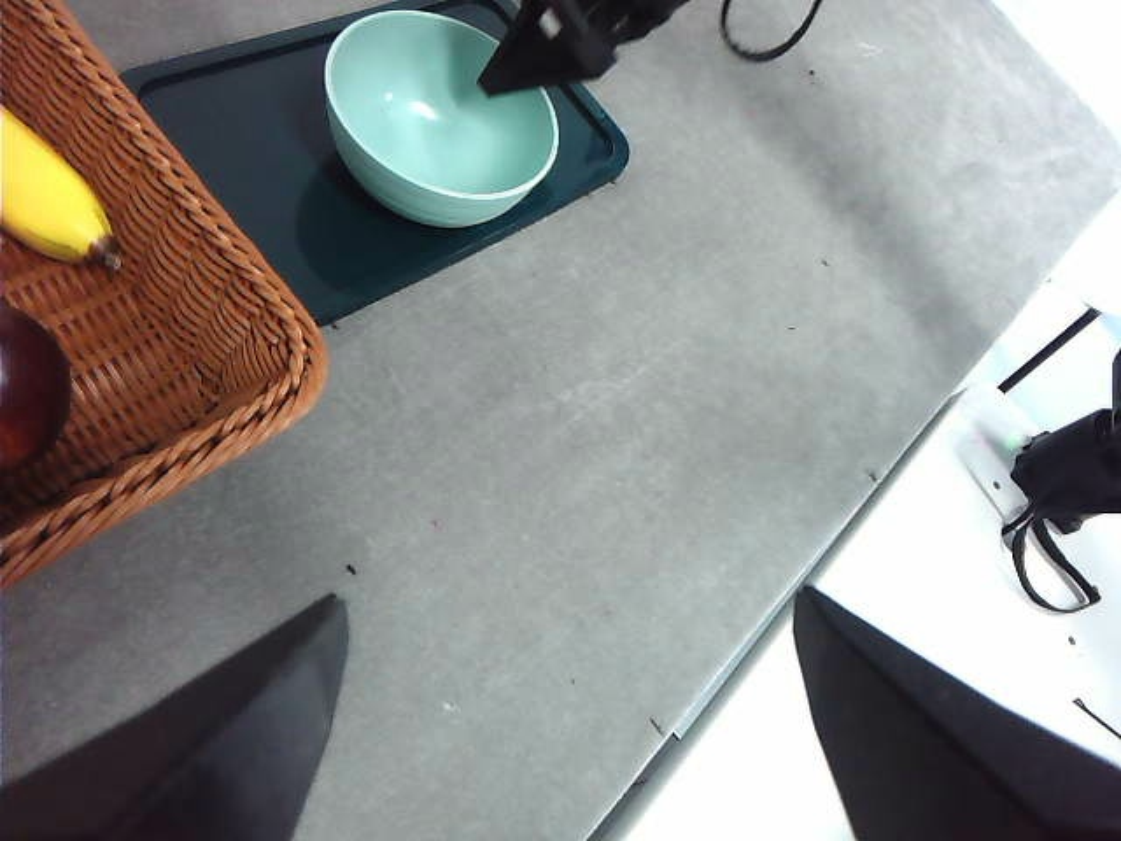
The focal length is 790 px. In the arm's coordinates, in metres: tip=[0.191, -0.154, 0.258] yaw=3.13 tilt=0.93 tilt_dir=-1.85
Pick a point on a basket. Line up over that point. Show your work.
Basket: pixel (195, 316)
Going straight down, the gripper lands at: (379, 783)
Error right in the picture ≈ -0.103 m
Error up in the picture ≈ 0.174 m
Picture right, in the arm's axes = (cos(yaw), sin(yaw)) = (cos(3.13), sin(3.13)) = (-1.000, 0.012)
Picture up, in the arm's axes = (-sin(yaw), cos(yaw)) = (-0.012, -1.000)
Move = error right × picture right + error up × picture up = -0.103 × (-1.000, 0.012) + 0.174 × (-0.012, -1.000) = (0.101, -0.175) m
Target = tip + move = (0.191, -0.154) + (0.101, -0.175) = (0.292, -0.329) m
Distance to move = √(0.101² + (-0.175)²) = 0.202 m
Already lined up (within 0.02 m)? 0.202 ≥ 0.02, so no
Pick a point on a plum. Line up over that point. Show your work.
Plum: pixel (27, 388)
Going straight down, the gripper lands at: (379, 783)
Error right in the picture ≈ -0.142 m
Error up in the picture ≈ 0.113 m
Picture right, in the arm's axes = (cos(yaw), sin(yaw)) = (cos(3.13), sin(3.13)) = (-1.000, 0.012)
Picture up, in the arm's axes = (-sin(yaw), cos(yaw)) = (-0.012, -1.000)
Move = error right × picture right + error up × picture up = -0.142 × (-1.000, 0.012) + 0.113 × (-0.012, -1.000) = (0.141, -0.115) m
Target = tip + move = (0.191, -0.154) + (0.141, -0.115) = (0.332, -0.269) m
Distance to move = √(0.141² + (-0.115)²) = 0.182 m
Already lined up (within 0.02 m)? 0.182 ≥ 0.02, so no
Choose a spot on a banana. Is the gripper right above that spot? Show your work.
Banana: pixel (51, 197)
Going straight down, the gripper lands at: (379, 783)
Error right in the picture ≈ -0.159 m
Error up in the picture ≈ 0.200 m
Picture right, in the arm's axes = (cos(yaw), sin(yaw)) = (cos(3.13), sin(3.13)) = (-1.000, 0.012)
Picture up, in the arm's axes = (-sin(yaw), cos(yaw)) = (-0.012, -1.000)
Move = error right × picture right + error up × picture up = -0.159 × (-1.000, 0.012) + 0.200 × (-0.012, -1.000) = (0.157, -0.202) m
Target = tip + move = (0.191, -0.154) + (0.157, -0.202) = (0.348, -0.356) m
Distance to move = √(0.157² + (-0.202)²) = 0.256 m
Lined up (within 0.02 m)? 0.256 ≥ 0.02, so no
